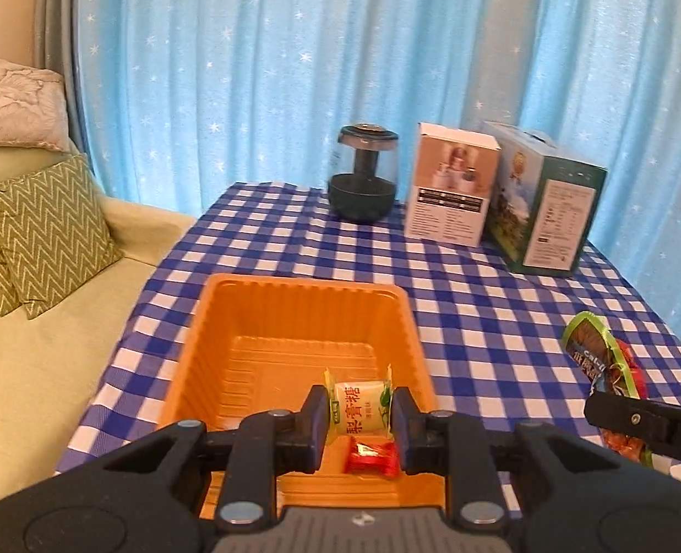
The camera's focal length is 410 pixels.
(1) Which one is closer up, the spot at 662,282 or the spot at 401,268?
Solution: The spot at 401,268.
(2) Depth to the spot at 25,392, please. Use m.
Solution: 0.696 metres.
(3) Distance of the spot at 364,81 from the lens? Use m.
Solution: 0.877 metres.
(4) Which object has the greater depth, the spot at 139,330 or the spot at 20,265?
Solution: The spot at 20,265.
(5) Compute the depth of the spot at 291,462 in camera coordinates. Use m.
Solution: 0.092 metres.
